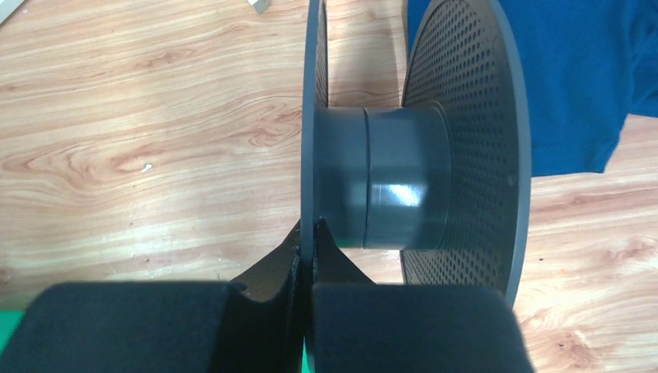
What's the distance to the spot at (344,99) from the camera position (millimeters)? 286
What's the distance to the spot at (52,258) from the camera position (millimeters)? 315
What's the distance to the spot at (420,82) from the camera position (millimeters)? 195
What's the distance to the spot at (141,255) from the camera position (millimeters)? 312
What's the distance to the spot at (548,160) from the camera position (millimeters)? 283
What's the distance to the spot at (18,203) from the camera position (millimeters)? 308
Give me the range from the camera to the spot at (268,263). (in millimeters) 94
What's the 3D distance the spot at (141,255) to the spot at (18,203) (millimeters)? 124
